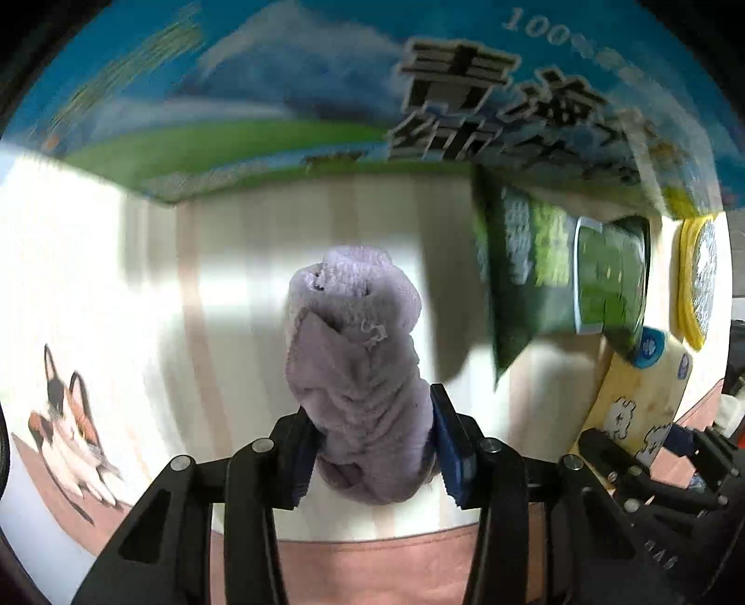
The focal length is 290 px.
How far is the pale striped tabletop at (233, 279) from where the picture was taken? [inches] Estimated at 5.4 inches.
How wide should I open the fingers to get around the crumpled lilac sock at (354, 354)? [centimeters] roughly 4.1 centimeters
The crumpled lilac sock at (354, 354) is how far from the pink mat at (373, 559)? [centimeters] It's about 17.6 centimeters.
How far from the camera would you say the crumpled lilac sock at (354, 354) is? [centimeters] 8.0 centimeters or so.
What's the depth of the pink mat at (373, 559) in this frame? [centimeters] Roughly 14.9 centimeters from the viewpoint.
